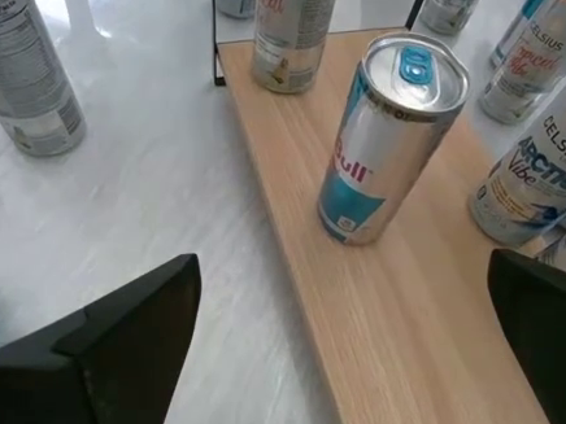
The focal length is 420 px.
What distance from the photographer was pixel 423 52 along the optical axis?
191mm

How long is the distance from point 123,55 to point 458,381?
1.326 ft

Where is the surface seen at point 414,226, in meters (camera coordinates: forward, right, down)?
(0.304, 0.096, 0.010)

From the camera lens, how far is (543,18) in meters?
0.343

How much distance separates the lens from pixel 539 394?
8.6cm

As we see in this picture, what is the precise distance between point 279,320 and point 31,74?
0.235 metres

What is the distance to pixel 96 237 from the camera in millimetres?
320

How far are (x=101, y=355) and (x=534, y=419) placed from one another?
27.2cm

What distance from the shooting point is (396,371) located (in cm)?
25.3

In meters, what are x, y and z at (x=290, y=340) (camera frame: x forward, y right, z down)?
(0.296, 0.005, 0.090)

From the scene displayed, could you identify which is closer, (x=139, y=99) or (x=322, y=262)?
(x=322, y=262)

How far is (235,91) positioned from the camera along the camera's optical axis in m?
0.351

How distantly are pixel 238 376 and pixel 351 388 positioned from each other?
0.254ft

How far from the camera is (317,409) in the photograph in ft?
0.902

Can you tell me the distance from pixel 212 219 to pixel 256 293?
7.0 centimetres

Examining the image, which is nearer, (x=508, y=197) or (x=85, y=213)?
(x=508, y=197)

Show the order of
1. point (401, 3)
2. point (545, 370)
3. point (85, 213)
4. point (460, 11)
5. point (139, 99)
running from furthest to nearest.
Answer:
point (401, 3)
point (460, 11)
point (139, 99)
point (85, 213)
point (545, 370)

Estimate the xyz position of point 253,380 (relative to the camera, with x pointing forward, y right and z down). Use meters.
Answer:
(0.281, -0.019, 0.111)

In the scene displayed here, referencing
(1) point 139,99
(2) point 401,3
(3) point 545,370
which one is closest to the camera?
(3) point 545,370

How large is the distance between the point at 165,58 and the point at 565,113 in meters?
0.353

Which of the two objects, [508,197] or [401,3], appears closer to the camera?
[508,197]

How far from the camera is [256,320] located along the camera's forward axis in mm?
301

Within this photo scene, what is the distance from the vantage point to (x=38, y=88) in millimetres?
293
